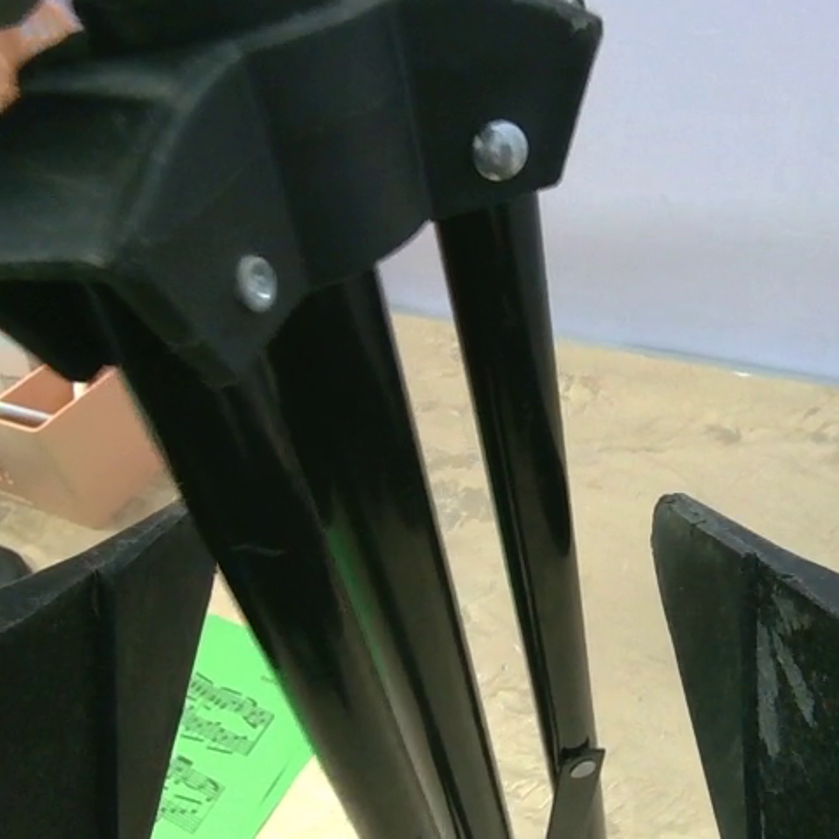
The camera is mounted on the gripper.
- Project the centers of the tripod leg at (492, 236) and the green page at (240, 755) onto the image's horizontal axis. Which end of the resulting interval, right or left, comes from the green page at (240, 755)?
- Left.
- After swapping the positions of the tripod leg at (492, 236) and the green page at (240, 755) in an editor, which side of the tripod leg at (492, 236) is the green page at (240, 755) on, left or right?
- Right.
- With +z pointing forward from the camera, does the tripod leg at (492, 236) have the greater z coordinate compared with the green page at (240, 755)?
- No.
